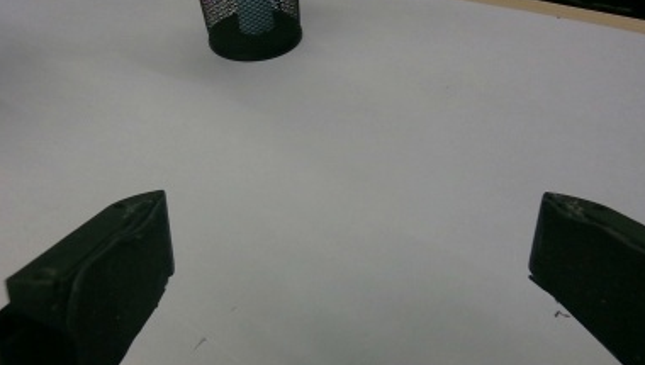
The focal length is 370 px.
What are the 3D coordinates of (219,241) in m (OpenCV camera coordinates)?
(-0.053, 0.030, 0.189)

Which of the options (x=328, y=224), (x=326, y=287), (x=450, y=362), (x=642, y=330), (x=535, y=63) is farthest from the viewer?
(x=535, y=63)

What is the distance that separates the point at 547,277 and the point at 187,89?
26.3 cm

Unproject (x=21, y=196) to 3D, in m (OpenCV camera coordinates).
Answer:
(-0.175, 0.008, 0.210)

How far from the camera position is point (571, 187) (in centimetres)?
20.8

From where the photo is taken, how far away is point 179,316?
0.537ft

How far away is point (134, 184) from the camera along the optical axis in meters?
0.22

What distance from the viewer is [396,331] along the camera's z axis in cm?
15.8

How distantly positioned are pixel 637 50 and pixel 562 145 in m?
0.15

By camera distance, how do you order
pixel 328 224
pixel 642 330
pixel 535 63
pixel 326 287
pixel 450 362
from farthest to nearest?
pixel 535 63
pixel 328 224
pixel 326 287
pixel 450 362
pixel 642 330

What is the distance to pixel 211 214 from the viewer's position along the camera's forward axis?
0.657 feet

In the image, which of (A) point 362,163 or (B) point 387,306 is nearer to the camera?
(B) point 387,306

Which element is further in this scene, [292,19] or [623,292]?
[292,19]

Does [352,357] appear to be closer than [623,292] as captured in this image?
No

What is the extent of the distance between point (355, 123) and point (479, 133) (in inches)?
3.15

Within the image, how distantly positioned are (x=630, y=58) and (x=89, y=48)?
0.45 meters

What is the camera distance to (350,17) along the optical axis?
348 millimetres

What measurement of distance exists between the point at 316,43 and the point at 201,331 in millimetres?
249

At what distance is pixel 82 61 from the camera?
12.04 inches

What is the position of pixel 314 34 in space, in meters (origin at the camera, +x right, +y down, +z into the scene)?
(-0.007, -0.132, 0.329)

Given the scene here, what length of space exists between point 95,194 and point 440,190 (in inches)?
7.77

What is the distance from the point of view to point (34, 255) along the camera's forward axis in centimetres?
18.5

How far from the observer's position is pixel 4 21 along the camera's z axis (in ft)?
1.17
